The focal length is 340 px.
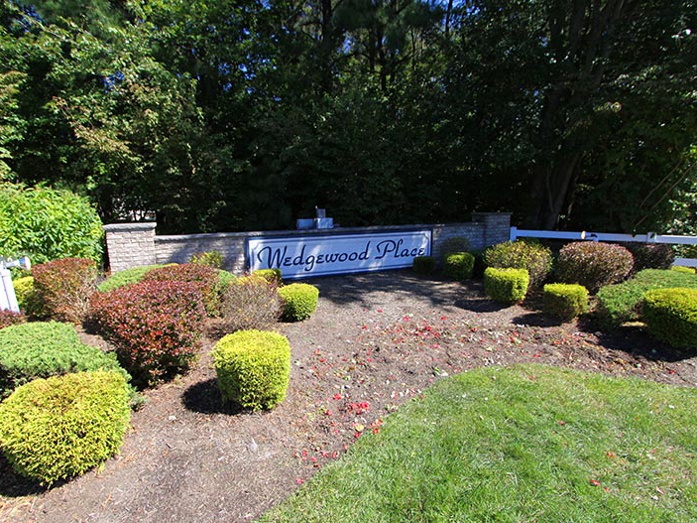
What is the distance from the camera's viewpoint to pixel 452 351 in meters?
4.40

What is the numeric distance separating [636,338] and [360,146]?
7453 mm

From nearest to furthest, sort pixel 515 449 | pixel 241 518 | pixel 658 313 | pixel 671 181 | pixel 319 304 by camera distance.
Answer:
pixel 241 518
pixel 515 449
pixel 658 313
pixel 319 304
pixel 671 181

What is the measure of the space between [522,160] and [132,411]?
388 inches

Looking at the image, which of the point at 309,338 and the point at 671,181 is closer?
the point at 309,338

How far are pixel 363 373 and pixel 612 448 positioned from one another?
7.18 ft

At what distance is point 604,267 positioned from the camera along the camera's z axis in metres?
6.27

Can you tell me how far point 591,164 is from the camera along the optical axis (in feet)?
34.2

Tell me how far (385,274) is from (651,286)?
4.97m

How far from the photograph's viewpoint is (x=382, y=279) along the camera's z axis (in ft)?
26.8

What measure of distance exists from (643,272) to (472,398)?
5087 millimetres

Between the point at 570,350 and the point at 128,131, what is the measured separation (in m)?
10.2

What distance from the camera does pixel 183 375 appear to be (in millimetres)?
3616

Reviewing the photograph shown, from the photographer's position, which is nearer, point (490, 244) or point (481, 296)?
point (481, 296)

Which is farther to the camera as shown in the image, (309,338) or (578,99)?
(578,99)

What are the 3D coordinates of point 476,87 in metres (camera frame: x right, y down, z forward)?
(3.55, -4.86, 9.71)

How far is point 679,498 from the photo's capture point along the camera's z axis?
7.86ft

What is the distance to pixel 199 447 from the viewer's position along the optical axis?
2.63 m

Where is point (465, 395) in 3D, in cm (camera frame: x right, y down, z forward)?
(116, 134, 347)

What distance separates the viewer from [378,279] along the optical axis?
8163mm

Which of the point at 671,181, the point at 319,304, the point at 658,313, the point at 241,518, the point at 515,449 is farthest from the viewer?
the point at 671,181

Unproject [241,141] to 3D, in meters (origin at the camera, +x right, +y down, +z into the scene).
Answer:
(-3.46, -3.85, 10.75)

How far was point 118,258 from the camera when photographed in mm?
6129
